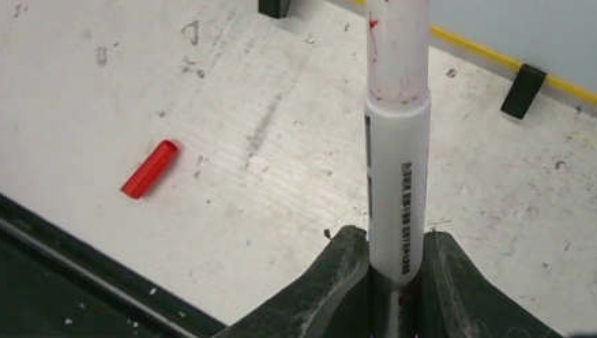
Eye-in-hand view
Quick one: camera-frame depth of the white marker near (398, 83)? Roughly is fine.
around 83 millimetres
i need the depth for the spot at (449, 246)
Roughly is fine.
around 118 millimetres
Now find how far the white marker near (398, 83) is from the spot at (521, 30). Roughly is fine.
around 208 millimetres
